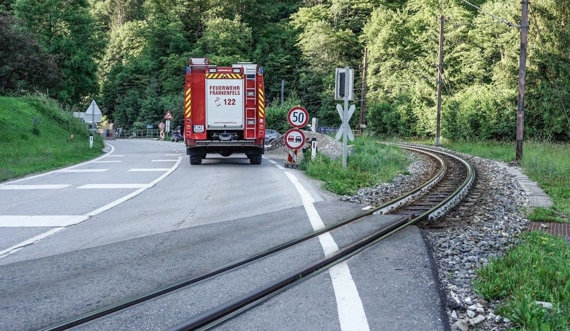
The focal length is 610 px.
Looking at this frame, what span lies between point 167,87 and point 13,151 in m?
54.0

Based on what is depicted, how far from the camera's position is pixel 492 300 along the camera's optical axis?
520 centimetres

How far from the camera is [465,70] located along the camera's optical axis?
5055 cm

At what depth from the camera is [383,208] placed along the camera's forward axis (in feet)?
35.4

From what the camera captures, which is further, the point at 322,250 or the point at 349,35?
the point at 349,35

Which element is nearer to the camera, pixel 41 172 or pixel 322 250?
pixel 322 250

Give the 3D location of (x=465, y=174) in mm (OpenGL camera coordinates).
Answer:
(5598, -263, -18778)

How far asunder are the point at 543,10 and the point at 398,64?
23.3 metres

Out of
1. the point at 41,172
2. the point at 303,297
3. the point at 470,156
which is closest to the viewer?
the point at 303,297

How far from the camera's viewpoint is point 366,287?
5523 millimetres

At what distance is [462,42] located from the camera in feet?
171

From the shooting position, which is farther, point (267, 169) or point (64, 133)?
point (64, 133)

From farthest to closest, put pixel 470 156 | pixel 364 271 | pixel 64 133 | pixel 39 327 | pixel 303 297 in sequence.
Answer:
pixel 64 133 → pixel 470 156 → pixel 364 271 → pixel 303 297 → pixel 39 327

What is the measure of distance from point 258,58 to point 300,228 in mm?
66963

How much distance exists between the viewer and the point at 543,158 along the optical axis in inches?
830

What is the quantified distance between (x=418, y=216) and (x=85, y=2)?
192 ft

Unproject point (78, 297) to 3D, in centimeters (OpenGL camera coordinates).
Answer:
(-177, -113, -521)

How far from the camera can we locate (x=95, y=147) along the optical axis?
108 feet

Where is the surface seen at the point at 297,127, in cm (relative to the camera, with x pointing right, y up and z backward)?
(38, 119, -1880)

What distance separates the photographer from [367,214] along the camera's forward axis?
33.5 feet

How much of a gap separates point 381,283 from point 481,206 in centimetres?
642

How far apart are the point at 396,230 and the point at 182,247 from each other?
10.1 feet

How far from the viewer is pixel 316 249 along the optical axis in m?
7.20
